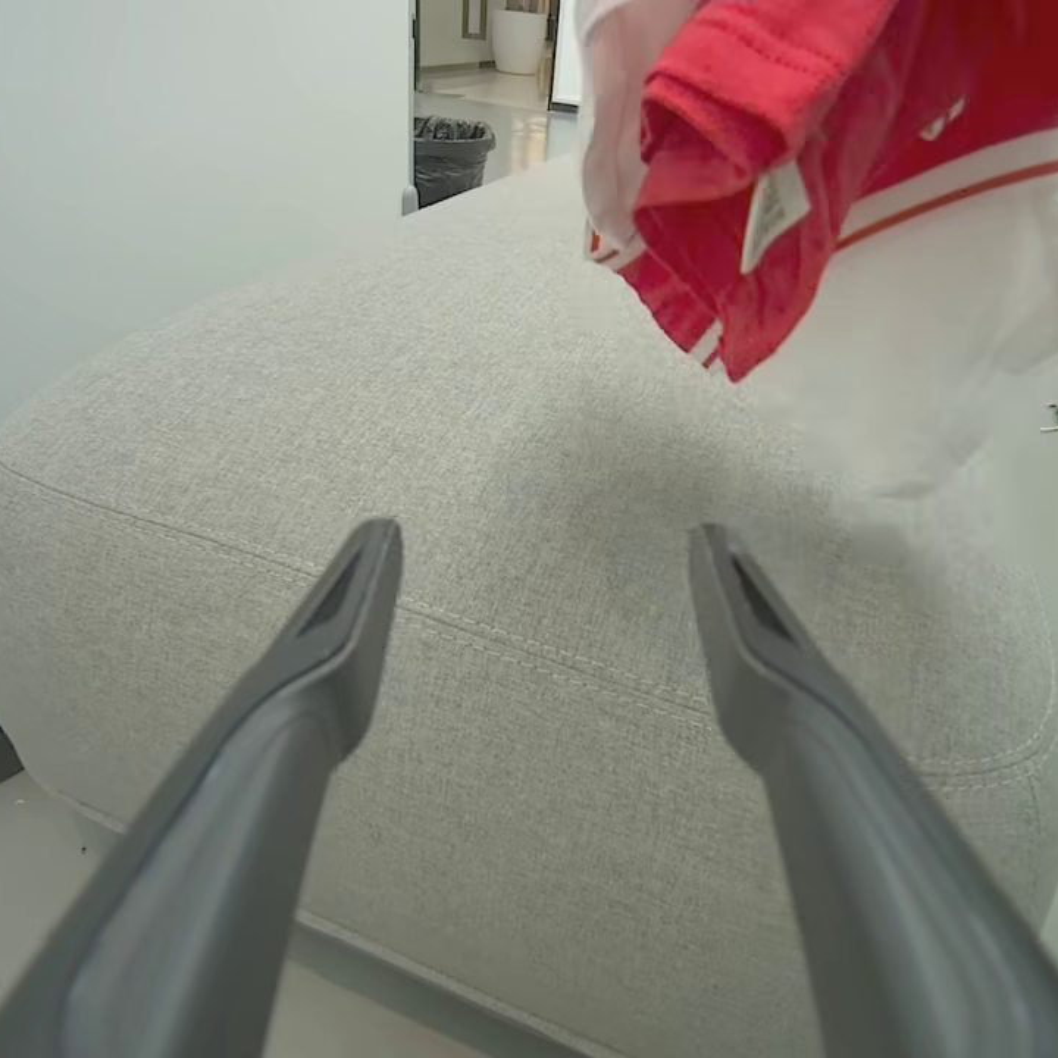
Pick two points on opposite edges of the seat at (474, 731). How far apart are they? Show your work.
Physical size ≈ 34.0 cm
Edges: (314, 925), (746, 403)
Size in pixels = √((746 − 314)² + (925 − 403)²) = 678 px
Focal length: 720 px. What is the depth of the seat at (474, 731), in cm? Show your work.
Distance = focal length × physical size ÷ size in pixels = 720 × 34.0 ÷ 678 = 36.1 cm
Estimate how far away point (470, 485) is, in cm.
31.0
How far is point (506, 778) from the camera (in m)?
0.266
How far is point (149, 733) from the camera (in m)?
0.329
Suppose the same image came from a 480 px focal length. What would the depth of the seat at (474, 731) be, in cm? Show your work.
Distance = focal length × physical size ÷ size in pixels = 480 × 34.0 ÷ 678 = 24.1 cm
